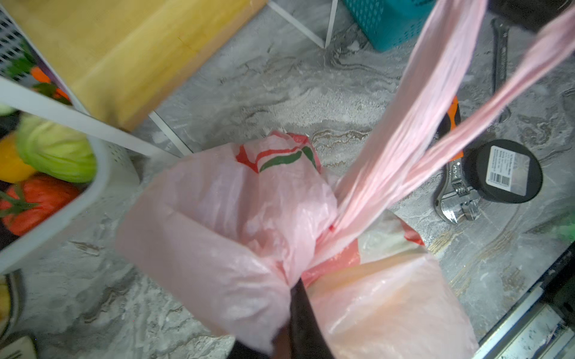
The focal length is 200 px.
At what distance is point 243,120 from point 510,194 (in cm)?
38.6

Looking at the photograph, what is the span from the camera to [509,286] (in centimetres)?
26.0

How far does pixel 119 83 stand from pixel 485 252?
0.455 meters

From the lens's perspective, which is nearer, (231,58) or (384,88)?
(384,88)

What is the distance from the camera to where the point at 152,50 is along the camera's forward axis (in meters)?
0.171

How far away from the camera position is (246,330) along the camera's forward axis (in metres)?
0.061

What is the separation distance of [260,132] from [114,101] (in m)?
0.190

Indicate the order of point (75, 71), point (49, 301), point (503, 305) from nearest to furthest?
point (75, 71)
point (503, 305)
point (49, 301)

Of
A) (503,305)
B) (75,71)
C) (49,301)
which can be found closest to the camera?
(75,71)

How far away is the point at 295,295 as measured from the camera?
0.074 meters

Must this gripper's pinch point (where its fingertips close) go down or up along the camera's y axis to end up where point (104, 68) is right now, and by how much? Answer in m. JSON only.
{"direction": "up", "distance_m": 0.130}

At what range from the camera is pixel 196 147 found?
1.066 ft

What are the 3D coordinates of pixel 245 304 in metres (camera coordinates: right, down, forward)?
(-0.012, 0.042, 0.066)

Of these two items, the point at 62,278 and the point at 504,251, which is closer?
the point at 504,251

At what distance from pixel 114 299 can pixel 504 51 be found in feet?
2.283

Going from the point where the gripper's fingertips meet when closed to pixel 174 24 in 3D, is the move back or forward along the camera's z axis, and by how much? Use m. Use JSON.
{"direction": "forward", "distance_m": 0.081}

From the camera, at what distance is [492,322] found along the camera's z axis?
0.833 ft

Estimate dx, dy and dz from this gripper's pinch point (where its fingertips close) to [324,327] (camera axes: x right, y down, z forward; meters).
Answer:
(0.021, 0.023, 0.005)

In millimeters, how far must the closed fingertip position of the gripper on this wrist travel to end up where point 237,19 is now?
195

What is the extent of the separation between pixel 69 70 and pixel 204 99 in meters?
0.181

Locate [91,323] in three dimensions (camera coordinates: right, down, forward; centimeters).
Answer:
(-26.6, 20.3, 28.0)

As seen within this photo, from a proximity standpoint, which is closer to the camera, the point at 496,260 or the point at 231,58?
the point at 496,260

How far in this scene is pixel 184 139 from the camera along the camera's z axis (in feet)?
1.082

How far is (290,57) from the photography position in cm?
35.0

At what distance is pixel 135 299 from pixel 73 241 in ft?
0.428

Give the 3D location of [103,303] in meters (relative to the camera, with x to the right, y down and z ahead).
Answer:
(-0.253, 0.180, 0.284)

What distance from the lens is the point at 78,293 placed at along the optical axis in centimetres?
28.9
